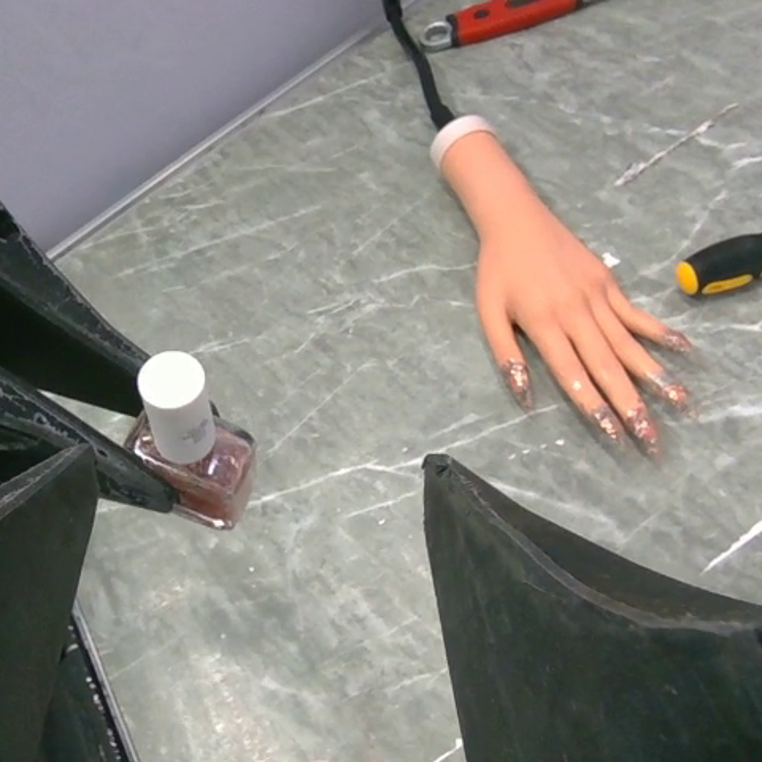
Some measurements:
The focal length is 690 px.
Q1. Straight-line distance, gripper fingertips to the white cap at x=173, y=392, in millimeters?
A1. 27 mm.

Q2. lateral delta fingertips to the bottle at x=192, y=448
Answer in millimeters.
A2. 18 mm to the left.

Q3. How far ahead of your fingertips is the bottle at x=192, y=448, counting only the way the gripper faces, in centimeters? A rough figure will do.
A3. 2 cm.

